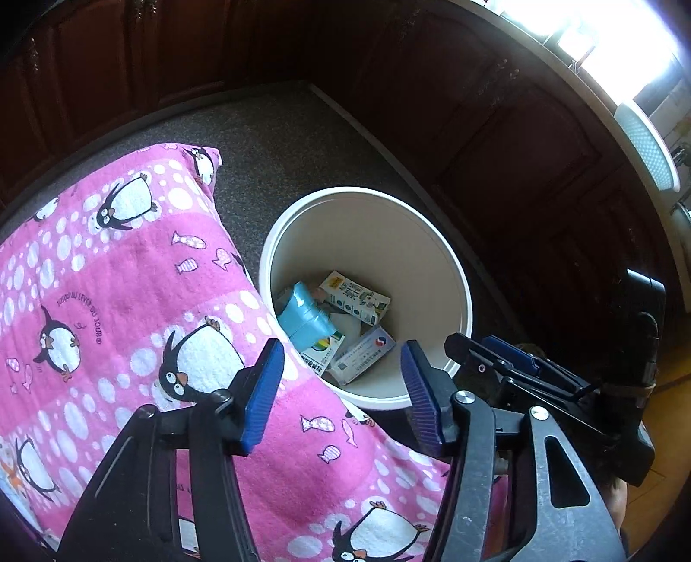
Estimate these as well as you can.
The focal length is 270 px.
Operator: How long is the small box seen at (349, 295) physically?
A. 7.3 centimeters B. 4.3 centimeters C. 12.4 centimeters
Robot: C.
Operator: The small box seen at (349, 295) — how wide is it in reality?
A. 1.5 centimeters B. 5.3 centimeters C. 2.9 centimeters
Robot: B.
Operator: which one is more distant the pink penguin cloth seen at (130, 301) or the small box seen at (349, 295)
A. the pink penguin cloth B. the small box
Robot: B.
